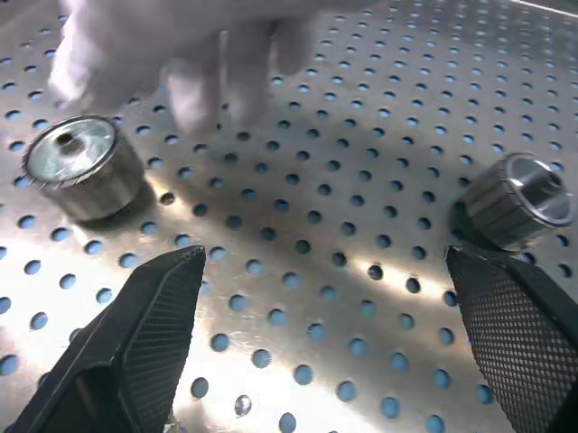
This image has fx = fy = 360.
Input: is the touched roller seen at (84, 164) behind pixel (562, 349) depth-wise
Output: Yes.
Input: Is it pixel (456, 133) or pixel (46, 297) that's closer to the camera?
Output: Pixel (46, 297).
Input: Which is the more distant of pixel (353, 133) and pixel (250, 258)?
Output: Pixel (353, 133).
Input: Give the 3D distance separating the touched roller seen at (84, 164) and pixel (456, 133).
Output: ~183 mm.
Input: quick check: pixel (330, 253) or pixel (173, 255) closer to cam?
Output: Pixel (173, 255).
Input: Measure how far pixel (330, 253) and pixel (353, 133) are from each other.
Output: ~73 mm.
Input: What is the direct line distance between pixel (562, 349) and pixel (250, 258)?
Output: ~107 mm.
